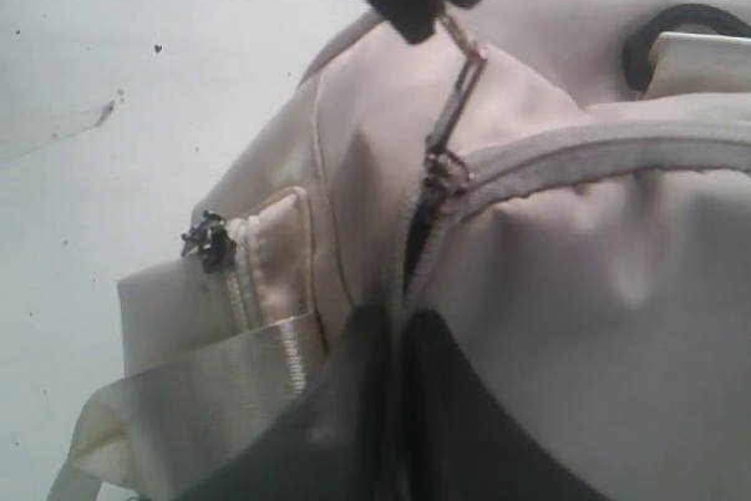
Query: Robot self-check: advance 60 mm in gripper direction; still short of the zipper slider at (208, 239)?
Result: No.
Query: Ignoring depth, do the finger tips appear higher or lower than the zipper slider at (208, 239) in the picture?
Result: Lower.
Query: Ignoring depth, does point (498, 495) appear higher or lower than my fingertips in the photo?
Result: Lower.
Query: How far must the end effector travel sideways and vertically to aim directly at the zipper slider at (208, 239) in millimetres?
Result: left: 46; up: 8
